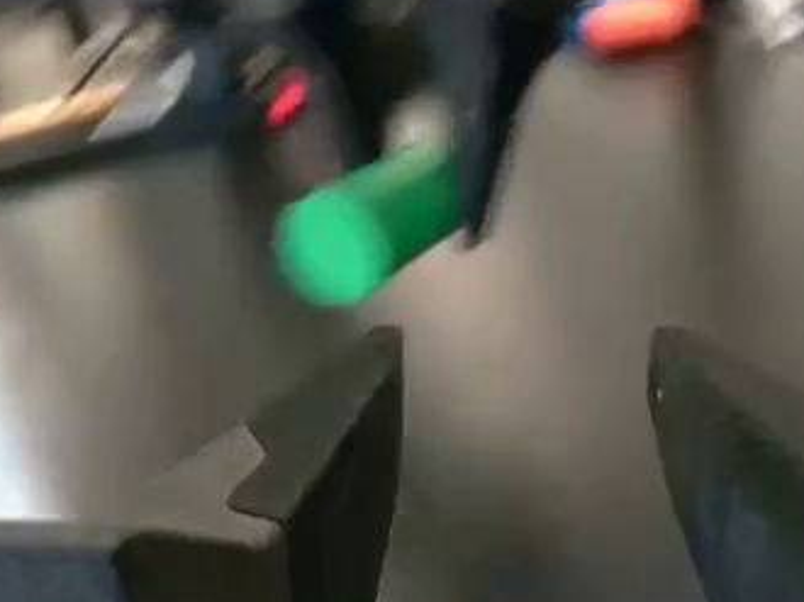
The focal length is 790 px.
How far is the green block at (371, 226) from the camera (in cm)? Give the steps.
Physical span ≈ 2.6 cm
Edges: (345, 176), (395, 271)
Span in the image = sqrt((395 - 345)^2 + (271 - 176)^2) = 107 px
Distance = focal length * physical span / span in the image = 790 * 2.6 / 107 = 19.2 cm
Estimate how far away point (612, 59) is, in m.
0.507
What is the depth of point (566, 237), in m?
0.339
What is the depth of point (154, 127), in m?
0.544
